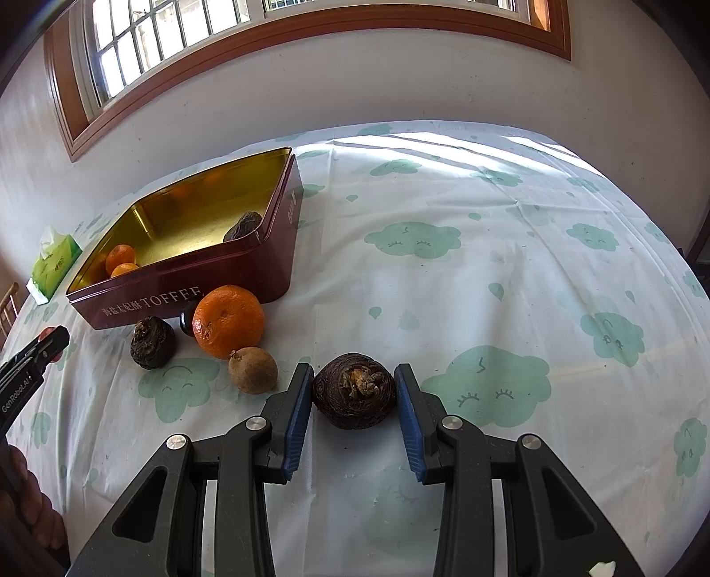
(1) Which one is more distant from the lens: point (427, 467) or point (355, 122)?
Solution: point (355, 122)
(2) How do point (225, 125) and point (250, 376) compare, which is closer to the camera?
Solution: point (250, 376)
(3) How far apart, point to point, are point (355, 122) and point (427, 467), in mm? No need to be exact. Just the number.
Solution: 651
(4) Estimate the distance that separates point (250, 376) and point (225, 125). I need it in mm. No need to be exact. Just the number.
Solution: 667
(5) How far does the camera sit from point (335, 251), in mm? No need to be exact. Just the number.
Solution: 198
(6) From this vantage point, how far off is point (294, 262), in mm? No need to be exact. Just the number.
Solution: 197
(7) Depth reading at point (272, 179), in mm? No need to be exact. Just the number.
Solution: 274
